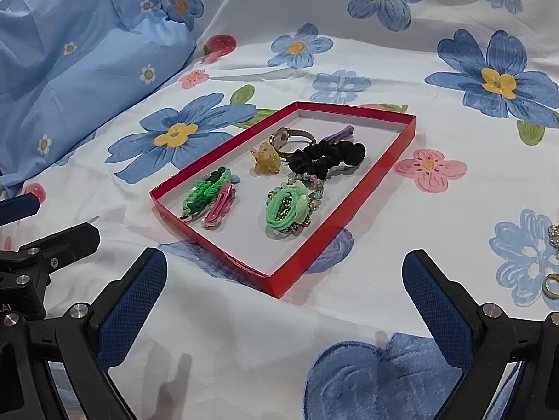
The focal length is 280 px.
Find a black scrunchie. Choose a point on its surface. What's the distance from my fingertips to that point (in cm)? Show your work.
Where the fingertips would meet: at (285, 246), depth ≈ 12.9 cm
Black scrunchie: at (321, 156), depth ≈ 33.8 cm
Ahead = object depth - fingertip depth = 33.8 - 12.9 = 20.9 cm
Right of the fingertips ≈ 4.5 cm
Down from the fingertips ≈ -5.1 cm
Total distance = sqrt(ahead^2 + right^2 + down^2) = sqrt(20.9^2 + 4.5^2 + (-5.1)^2) = 22.0 cm
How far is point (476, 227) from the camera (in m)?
0.208
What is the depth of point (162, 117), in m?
0.546
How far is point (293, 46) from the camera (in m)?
0.587
